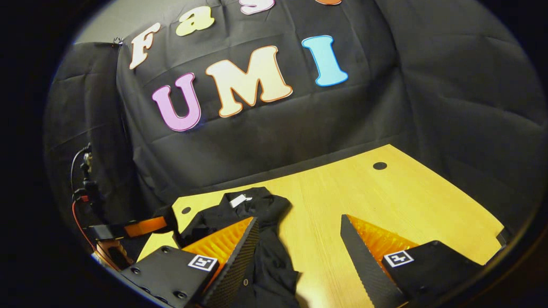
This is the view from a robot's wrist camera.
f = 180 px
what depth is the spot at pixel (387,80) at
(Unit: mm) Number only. 692
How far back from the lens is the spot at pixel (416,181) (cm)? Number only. 38.5
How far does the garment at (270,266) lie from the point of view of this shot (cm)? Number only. 29.3
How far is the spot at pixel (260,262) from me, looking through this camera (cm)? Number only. 31.7
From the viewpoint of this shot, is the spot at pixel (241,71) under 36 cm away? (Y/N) N
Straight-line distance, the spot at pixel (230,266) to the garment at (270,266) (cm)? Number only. 29.2
